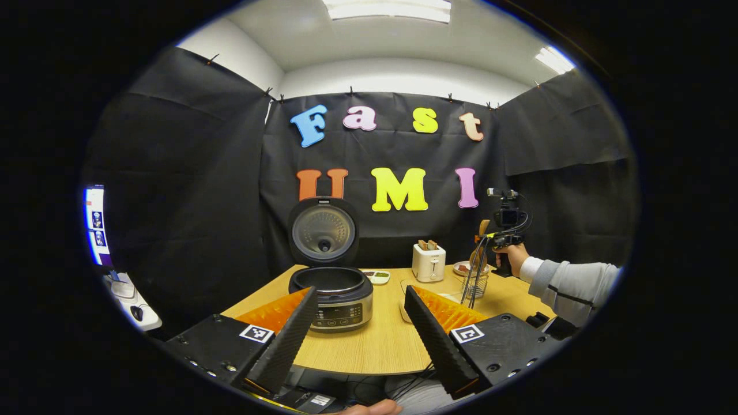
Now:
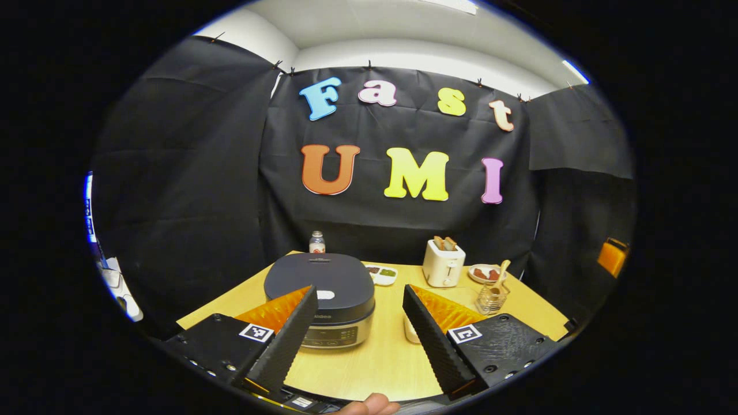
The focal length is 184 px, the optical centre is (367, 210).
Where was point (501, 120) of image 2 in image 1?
[471, 131]
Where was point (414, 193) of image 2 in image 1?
[398, 206]
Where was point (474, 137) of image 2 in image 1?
[447, 150]
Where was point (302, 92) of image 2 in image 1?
[293, 120]
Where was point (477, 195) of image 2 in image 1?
[454, 201]
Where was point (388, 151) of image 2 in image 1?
[372, 171]
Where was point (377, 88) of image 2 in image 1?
[359, 114]
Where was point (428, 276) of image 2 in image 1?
[417, 274]
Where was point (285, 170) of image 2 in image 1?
[283, 194]
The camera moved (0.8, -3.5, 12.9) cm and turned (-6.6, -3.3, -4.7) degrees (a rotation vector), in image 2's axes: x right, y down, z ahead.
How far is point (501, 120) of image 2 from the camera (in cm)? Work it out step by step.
Same point in image 1: (471, 131)
Lens distortion: too large to triangulate
Depth: about 75.0 cm
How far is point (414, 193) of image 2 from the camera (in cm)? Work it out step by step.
Same point in image 1: (398, 206)
Lens distortion: small
With the camera's turn undone = (398, 206) rotated by (6.6, 3.3, 4.7) degrees = (410, 188)
Disparity in y = 188 - 193 = -5 px, too small to triangulate
Depth: about 86.9 cm
